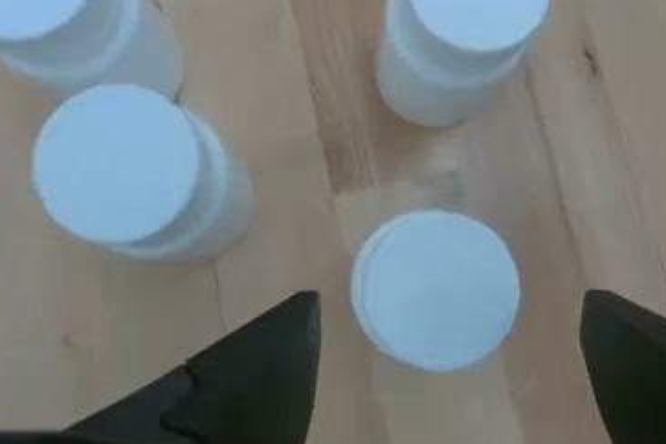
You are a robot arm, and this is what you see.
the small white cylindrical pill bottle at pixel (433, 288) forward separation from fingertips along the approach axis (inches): 0.9
